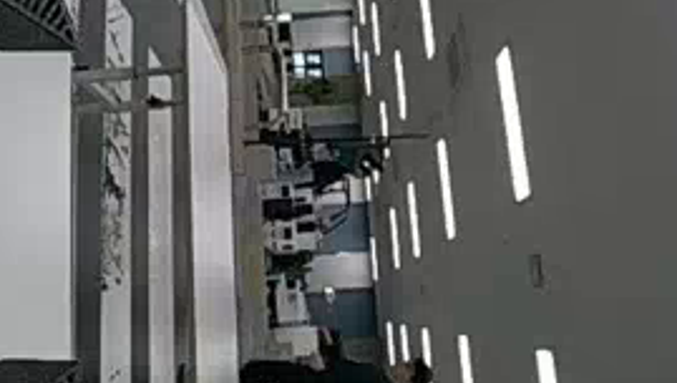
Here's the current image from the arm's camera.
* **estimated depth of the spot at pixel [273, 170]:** 24 ft.
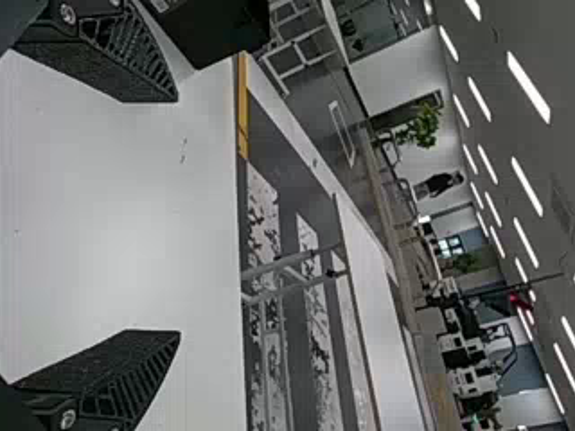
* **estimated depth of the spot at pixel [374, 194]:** 24 ft.
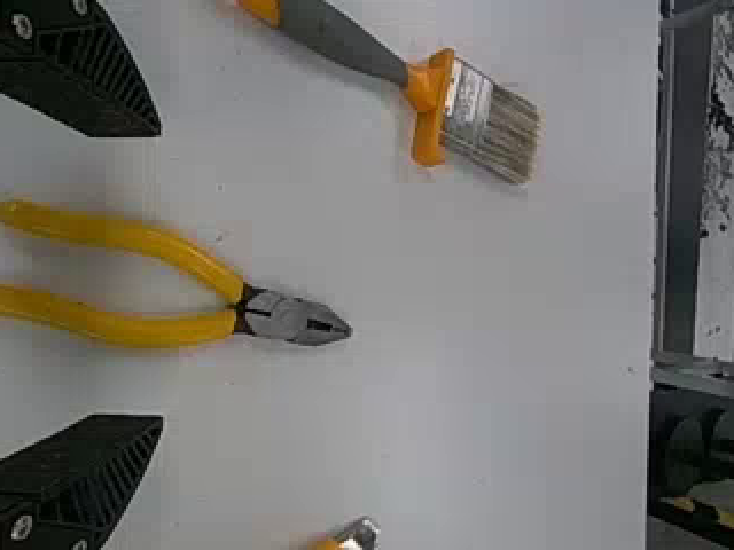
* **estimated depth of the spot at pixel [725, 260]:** 8 ft.
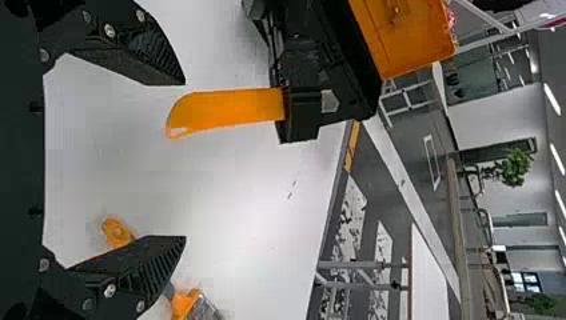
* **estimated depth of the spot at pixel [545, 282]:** 32 ft.
